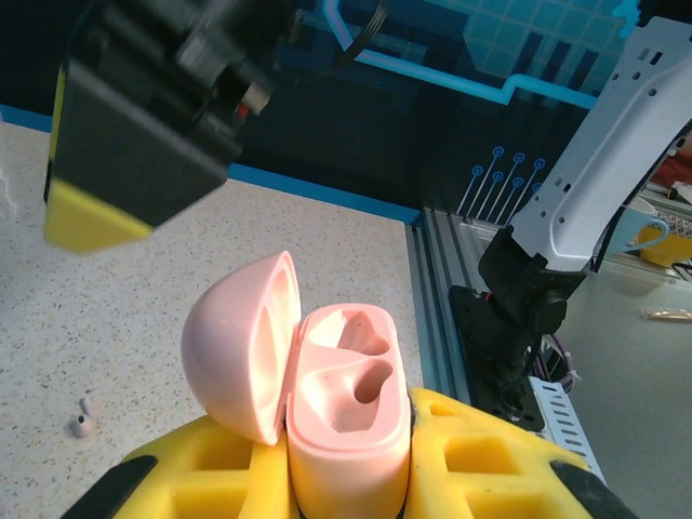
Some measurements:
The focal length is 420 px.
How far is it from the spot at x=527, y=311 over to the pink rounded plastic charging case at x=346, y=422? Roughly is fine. 37 cm
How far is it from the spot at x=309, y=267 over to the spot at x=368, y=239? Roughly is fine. 12 cm
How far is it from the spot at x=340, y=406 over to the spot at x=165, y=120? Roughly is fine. 12 cm
